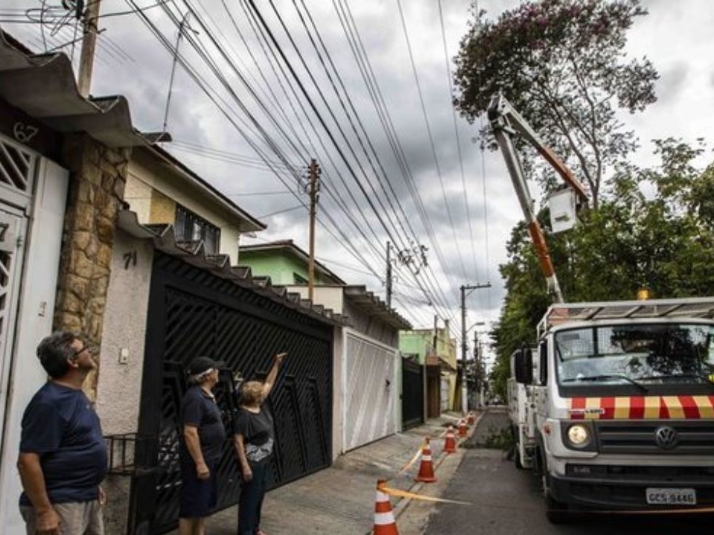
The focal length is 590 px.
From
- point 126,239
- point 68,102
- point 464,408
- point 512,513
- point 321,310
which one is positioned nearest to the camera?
point 68,102

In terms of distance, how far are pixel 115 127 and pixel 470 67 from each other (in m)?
13.0

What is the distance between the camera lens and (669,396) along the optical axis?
557 cm

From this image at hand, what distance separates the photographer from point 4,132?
417 cm

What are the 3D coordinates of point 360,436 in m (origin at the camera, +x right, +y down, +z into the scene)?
(0.09, 3.90, 13.61)

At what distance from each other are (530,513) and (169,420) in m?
4.60

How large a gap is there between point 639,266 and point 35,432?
12.1 metres

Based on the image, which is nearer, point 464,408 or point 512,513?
point 512,513

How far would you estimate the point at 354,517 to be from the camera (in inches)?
286

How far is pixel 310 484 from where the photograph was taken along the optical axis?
899 cm

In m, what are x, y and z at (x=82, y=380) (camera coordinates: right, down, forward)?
(-1.49, 0.62, 3.26)

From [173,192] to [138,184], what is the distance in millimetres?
1351

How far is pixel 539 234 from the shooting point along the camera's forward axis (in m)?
11.0

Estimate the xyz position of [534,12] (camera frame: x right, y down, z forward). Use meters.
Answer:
(4.61, -6.63, 15.14)

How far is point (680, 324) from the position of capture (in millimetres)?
6385

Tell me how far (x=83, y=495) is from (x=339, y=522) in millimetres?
4454

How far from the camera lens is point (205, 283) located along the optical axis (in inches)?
269

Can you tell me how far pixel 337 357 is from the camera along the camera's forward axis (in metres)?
12.1

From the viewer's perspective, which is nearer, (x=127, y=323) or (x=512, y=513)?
(x=127, y=323)

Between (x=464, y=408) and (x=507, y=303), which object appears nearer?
(x=507, y=303)

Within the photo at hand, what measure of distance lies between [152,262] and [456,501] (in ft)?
17.9

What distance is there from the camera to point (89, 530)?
322 cm

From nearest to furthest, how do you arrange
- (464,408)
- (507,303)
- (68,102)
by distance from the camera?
(68,102), (507,303), (464,408)
